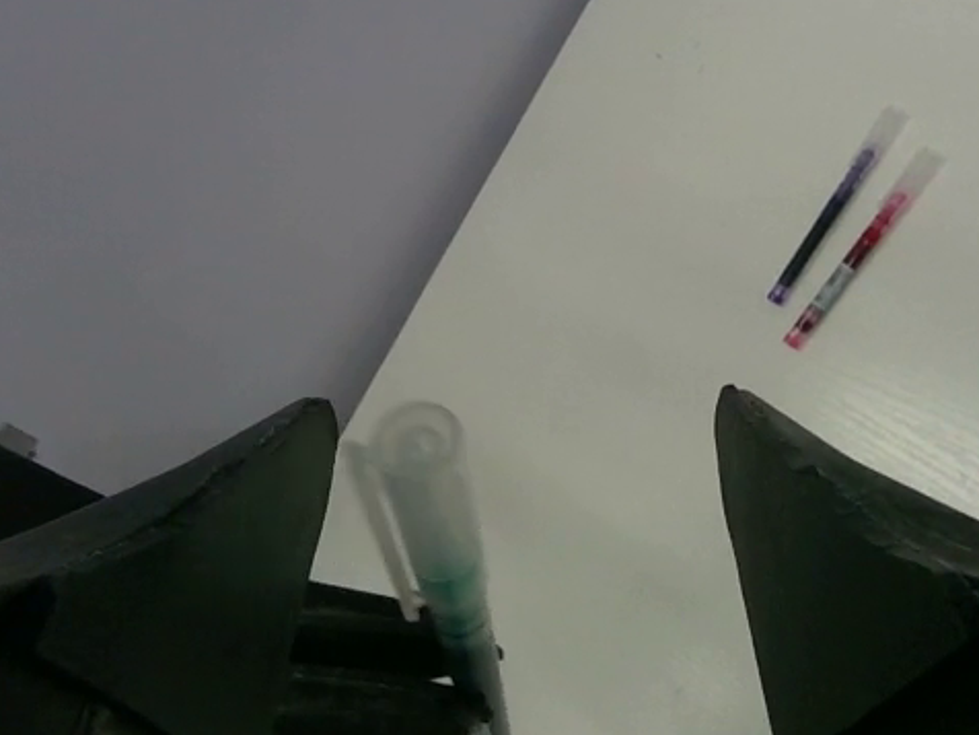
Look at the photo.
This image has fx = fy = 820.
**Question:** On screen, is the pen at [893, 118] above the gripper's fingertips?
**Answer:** yes

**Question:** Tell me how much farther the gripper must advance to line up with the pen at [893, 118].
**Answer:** 12.8 inches

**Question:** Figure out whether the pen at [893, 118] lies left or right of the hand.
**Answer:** right

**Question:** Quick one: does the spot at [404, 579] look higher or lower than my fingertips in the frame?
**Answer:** lower

